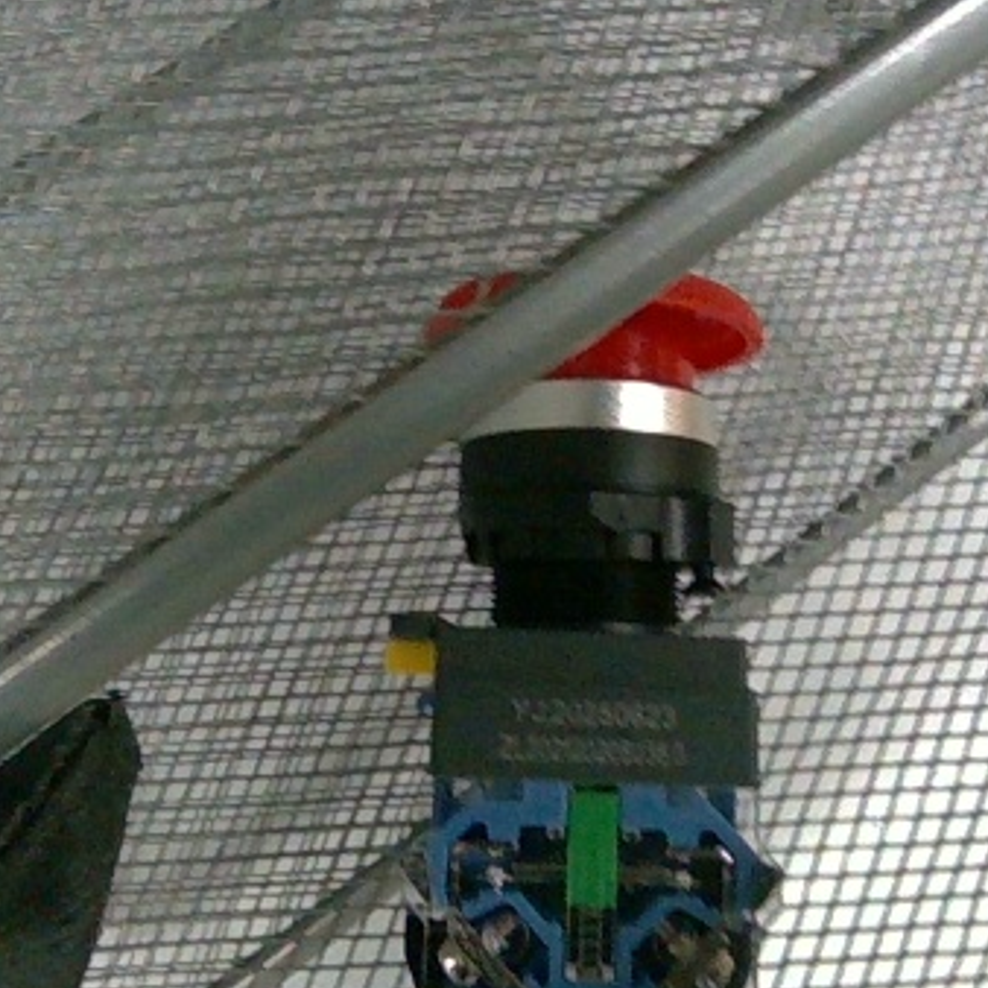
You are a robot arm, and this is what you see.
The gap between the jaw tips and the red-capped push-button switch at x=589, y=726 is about 13 millimeters.
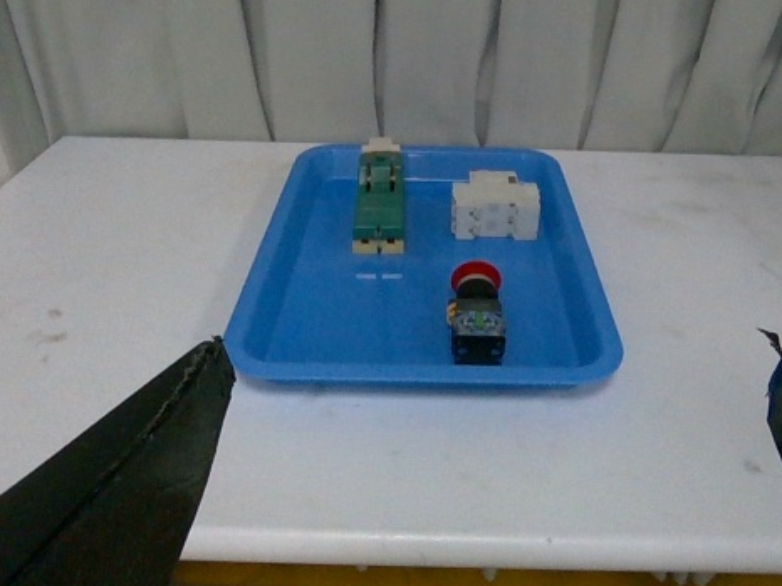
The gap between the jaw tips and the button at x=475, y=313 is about 352 millimeters.
